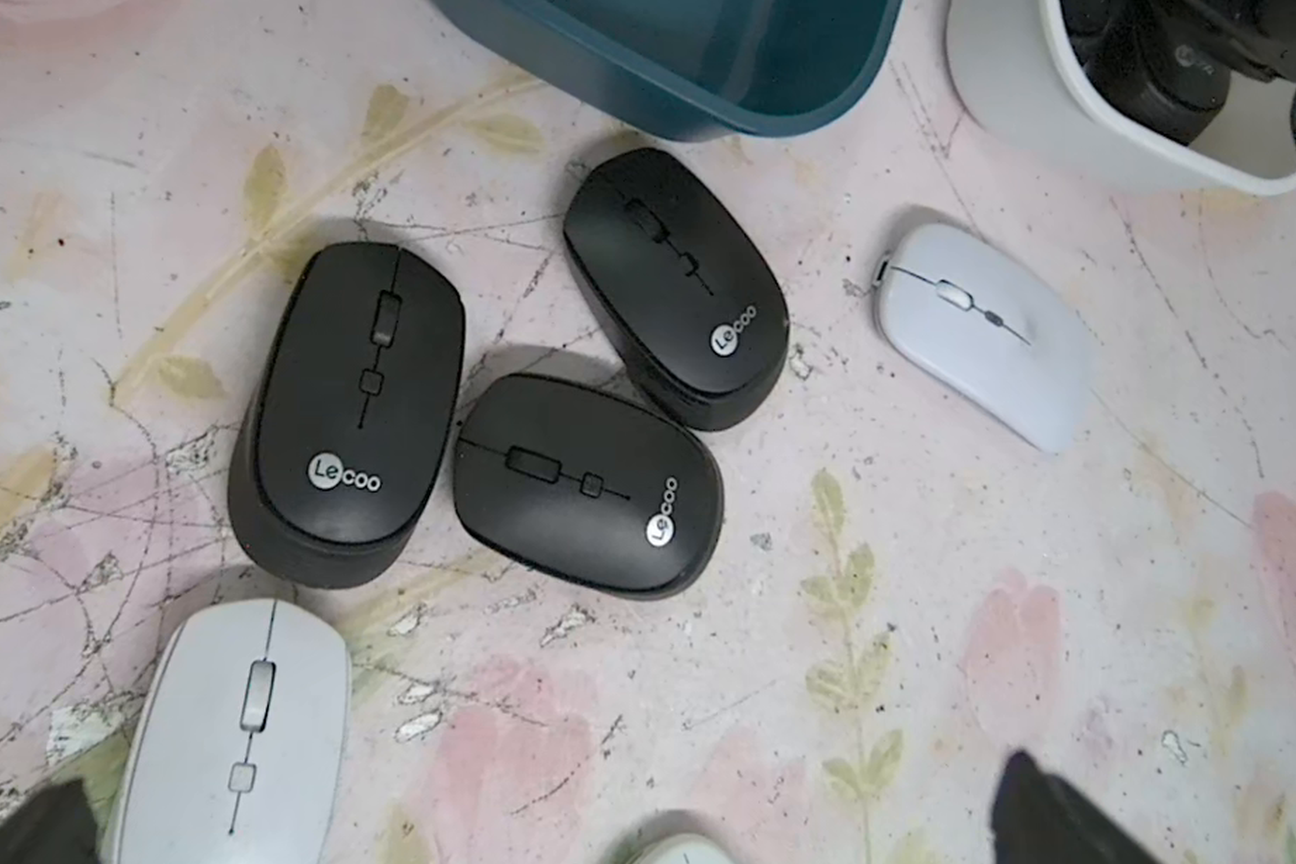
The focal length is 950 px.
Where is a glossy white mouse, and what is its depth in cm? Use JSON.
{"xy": [978, 320], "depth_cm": 36.7}
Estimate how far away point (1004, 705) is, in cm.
39.0
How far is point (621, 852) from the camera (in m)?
0.325
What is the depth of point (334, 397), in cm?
27.3
